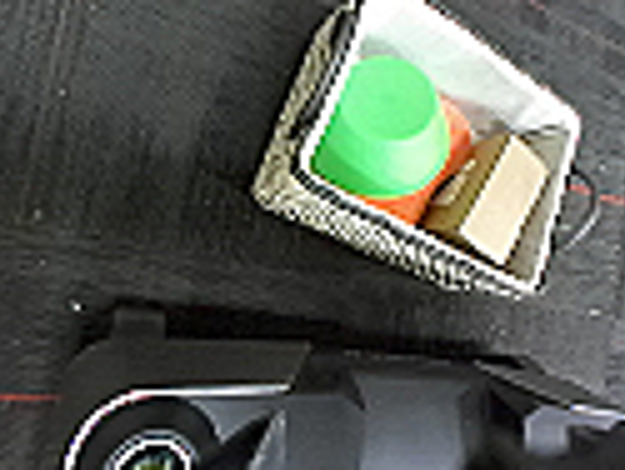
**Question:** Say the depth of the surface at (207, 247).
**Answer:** 61.0 centimetres

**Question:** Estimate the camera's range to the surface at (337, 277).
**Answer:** 68.0 centimetres

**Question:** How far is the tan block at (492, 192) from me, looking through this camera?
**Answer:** 59.8 centimetres

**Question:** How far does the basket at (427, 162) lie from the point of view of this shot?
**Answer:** 58.5 centimetres

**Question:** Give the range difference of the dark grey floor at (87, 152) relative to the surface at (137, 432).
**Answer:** 24.6 centimetres

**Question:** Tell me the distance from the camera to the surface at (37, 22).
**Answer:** 54.5 centimetres

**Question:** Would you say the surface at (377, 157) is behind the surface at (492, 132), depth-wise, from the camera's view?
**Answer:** nope

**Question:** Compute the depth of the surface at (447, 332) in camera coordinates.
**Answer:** 75.2 centimetres

